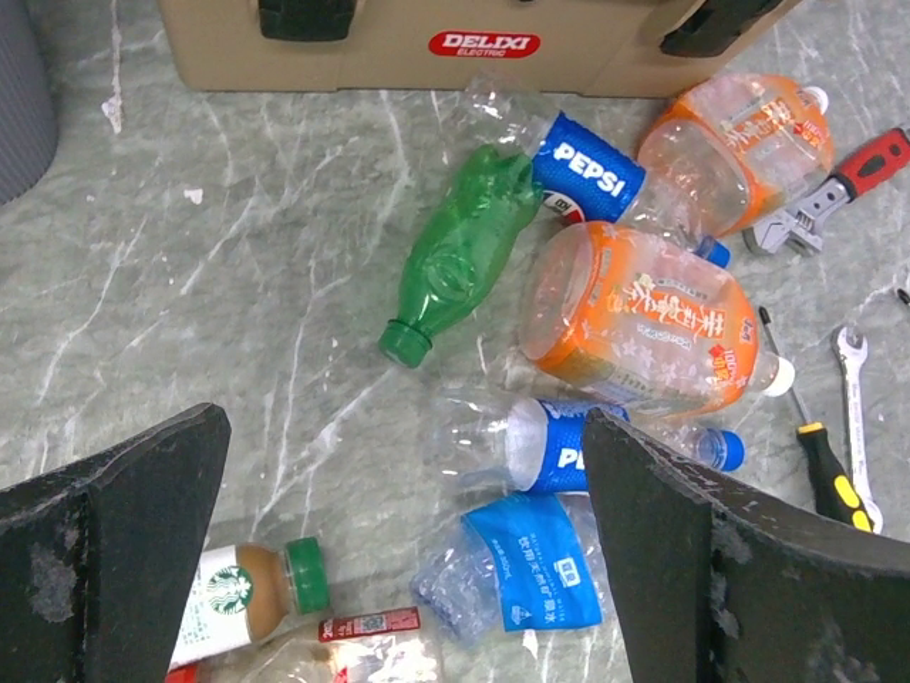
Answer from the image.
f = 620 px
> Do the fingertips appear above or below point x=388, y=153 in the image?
In the image, the fingertips are below point x=388, y=153.
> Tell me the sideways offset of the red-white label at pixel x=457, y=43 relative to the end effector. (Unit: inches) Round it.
Right: 1 inch.
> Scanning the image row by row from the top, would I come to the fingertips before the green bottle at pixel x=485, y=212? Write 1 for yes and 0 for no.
0.
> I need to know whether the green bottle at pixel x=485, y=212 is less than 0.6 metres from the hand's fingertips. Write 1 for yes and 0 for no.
1
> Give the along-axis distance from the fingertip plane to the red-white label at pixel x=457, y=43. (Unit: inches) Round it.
13 inches.
